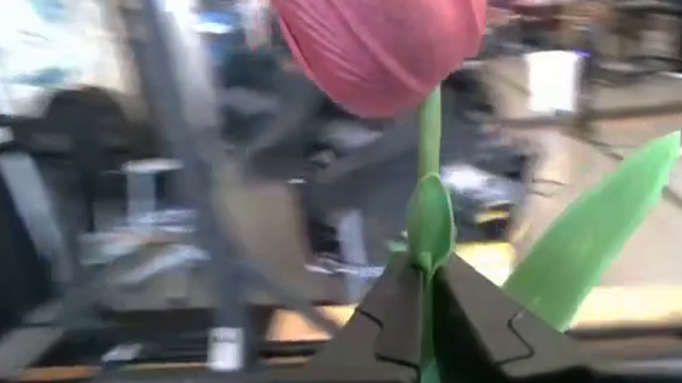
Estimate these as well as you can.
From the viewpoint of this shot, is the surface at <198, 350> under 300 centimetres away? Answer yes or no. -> yes
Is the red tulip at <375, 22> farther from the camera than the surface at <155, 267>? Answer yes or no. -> no
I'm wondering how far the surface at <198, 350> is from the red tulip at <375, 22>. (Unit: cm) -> 231.5 centimetres
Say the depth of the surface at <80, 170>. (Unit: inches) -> 89.2 inches
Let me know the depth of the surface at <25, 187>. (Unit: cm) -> 262.4 centimetres
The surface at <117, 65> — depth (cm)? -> 324.1 centimetres
